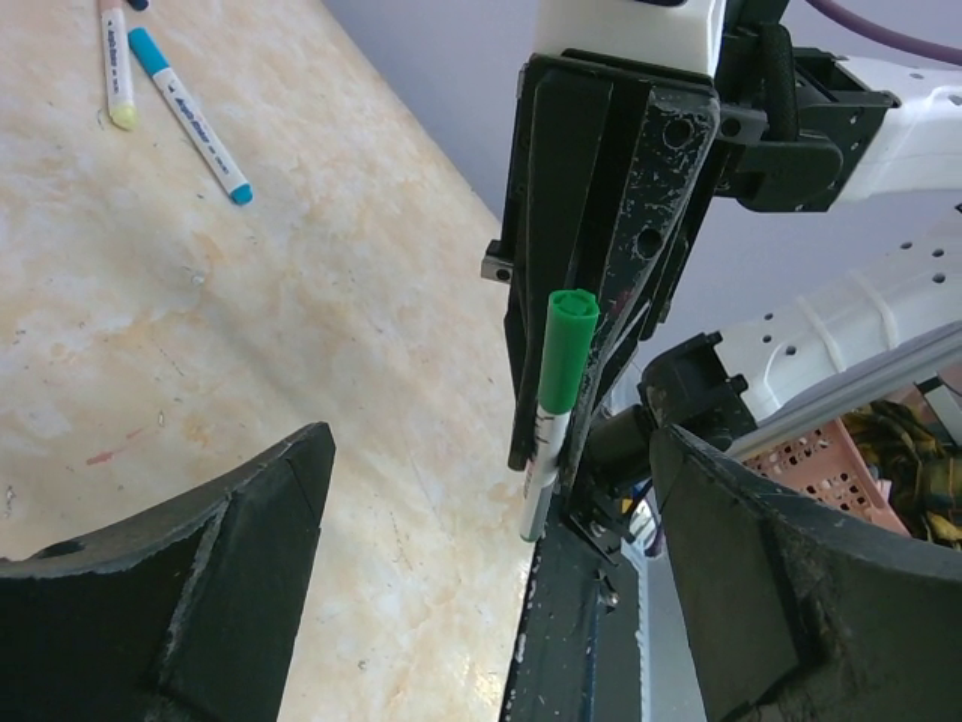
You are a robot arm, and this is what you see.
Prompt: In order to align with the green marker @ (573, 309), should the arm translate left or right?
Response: right

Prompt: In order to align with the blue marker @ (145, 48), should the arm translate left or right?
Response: left

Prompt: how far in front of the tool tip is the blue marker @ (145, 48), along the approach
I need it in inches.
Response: 11.0 inches

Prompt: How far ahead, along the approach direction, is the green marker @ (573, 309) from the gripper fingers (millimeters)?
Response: 18 millimeters

